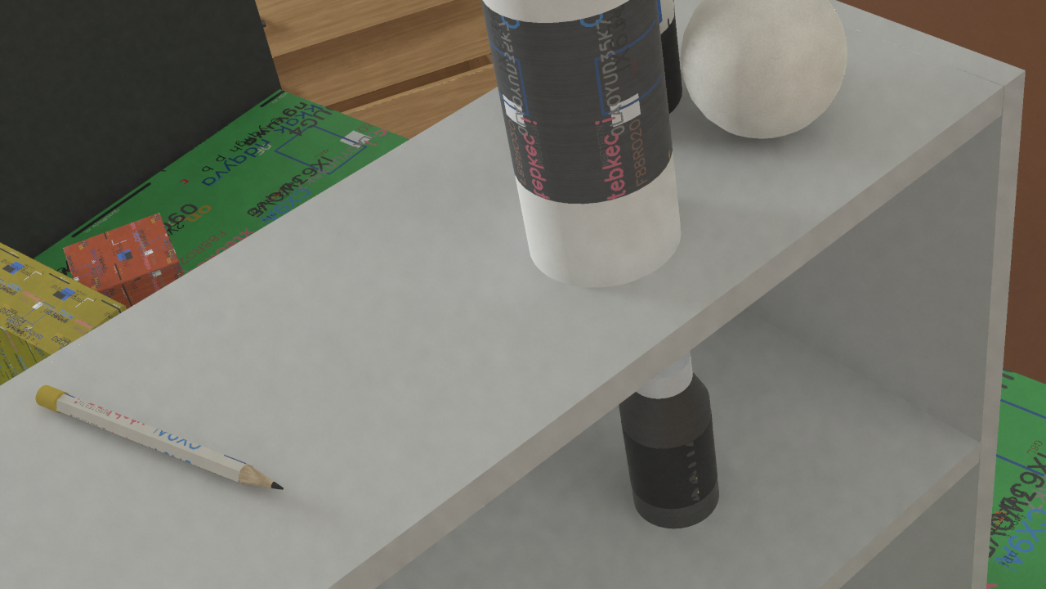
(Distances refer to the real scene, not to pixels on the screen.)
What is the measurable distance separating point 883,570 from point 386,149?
2.390 feet

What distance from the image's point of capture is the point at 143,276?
1020 millimetres

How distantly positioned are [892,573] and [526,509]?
254 millimetres

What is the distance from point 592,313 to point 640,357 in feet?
0.100

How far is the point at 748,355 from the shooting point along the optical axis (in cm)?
83.4

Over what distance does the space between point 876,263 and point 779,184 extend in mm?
173

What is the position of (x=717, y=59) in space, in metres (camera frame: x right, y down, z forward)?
(0.076, -0.091, 0.582)

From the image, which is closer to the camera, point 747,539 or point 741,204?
point 741,204

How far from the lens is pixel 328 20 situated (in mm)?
2304

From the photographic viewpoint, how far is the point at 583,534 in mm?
754

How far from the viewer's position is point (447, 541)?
764mm

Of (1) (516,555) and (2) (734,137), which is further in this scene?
(1) (516,555)

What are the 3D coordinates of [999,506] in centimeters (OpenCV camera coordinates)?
(32.3, 14.4, 101.6)

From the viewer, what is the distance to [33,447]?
1.788ft

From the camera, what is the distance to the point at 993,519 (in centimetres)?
100.9

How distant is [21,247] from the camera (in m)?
1.412

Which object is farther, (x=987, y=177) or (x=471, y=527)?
(x=471, y=527)
